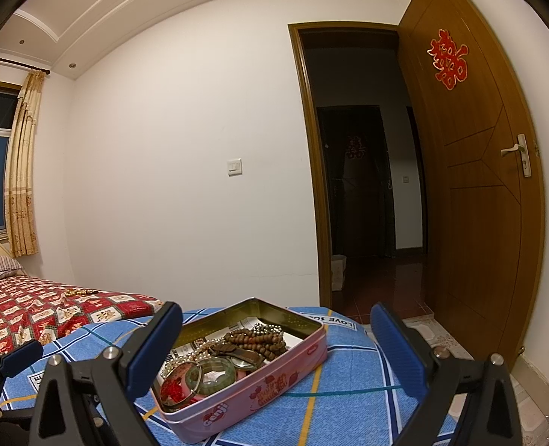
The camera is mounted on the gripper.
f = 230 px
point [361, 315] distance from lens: 4.8 feet
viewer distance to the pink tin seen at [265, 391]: 0.6 feet
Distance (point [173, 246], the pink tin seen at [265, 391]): 4.7 feet
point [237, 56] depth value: 4.2 feet
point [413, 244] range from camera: 9.0 feet
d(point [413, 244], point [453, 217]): 6.3 feet
